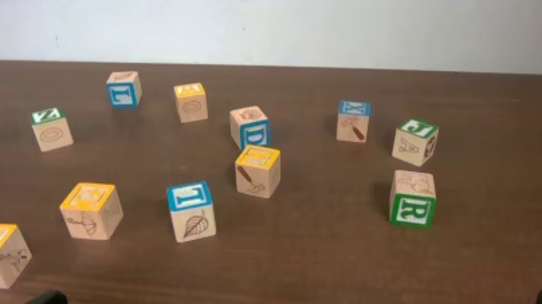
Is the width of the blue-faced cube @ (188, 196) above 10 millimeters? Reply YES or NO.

YES

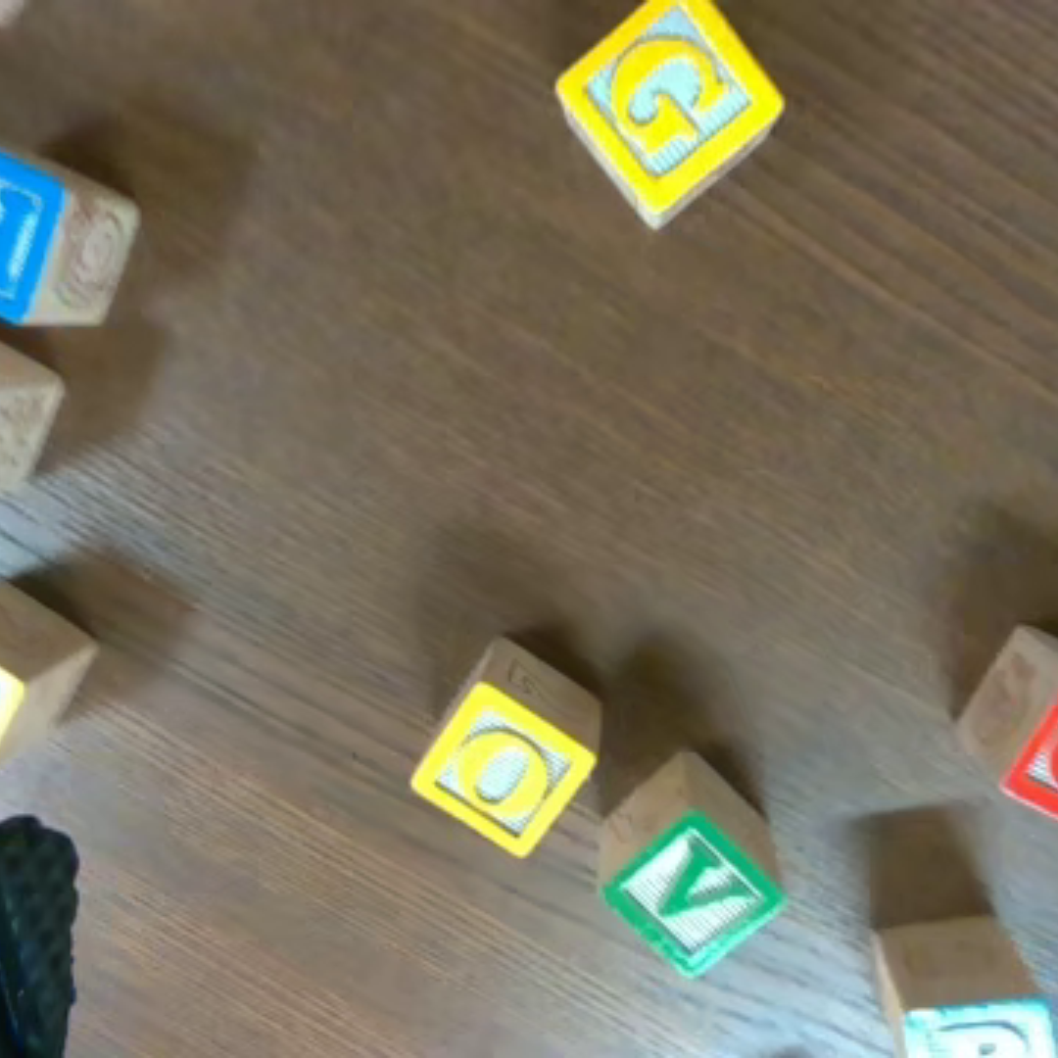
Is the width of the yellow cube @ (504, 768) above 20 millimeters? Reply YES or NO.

YES

